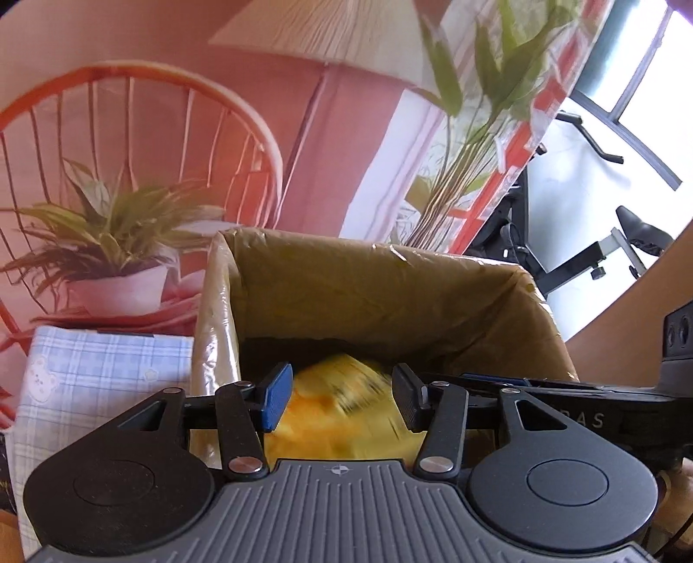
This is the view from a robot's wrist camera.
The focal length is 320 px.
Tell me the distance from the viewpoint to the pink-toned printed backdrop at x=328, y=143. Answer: 343 mm
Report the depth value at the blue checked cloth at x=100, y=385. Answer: 292 mm
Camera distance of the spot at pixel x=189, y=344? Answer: 378 mm
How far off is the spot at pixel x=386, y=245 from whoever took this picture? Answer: 249 mm
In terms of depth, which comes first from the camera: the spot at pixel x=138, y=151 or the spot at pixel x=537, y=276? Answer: The spot at pixel x=138, y=151
